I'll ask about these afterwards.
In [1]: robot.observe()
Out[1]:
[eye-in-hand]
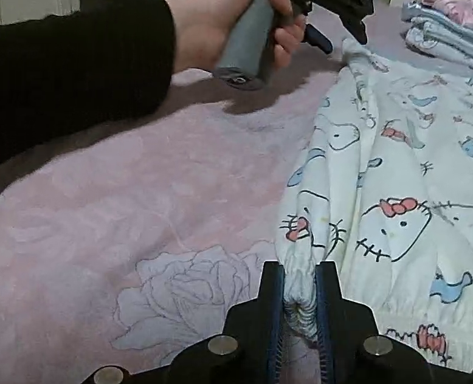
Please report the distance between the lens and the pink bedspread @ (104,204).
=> ~0.187 m
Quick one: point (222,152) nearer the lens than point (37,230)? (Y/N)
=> N
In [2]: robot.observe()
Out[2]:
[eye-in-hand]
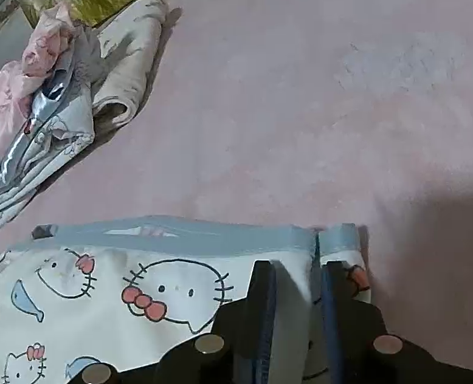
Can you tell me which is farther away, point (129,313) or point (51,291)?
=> point (51,291)
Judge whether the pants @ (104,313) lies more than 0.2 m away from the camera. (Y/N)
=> N
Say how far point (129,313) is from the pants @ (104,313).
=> ~0.018 m
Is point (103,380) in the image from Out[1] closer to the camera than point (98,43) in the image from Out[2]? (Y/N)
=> Y
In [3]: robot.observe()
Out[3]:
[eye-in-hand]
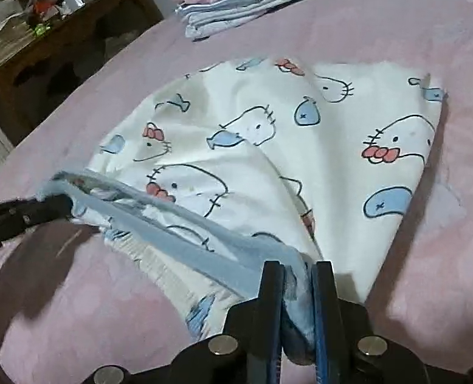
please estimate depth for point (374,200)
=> ~0.156 m
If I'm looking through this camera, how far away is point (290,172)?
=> ~0.181 m
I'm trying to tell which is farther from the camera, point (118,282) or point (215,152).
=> point (118,282)
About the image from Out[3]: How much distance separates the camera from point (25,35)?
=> ~1.226 m
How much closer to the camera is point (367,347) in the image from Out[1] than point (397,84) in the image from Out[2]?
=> 0.098 m
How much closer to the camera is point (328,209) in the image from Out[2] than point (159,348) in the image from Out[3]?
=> 0.037 m
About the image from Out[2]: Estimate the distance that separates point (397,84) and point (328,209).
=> ~0.079 m
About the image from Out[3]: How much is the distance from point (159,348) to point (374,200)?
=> ~0.133 m
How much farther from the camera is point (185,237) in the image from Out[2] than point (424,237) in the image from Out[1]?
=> 0.032 m
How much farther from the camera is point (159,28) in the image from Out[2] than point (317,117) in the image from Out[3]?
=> 0.254 m
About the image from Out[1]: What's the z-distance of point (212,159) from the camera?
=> ~0.223 m
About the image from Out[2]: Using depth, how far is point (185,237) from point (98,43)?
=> ~0.316 m
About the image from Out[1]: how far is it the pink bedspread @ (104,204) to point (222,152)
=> ~0.079 m
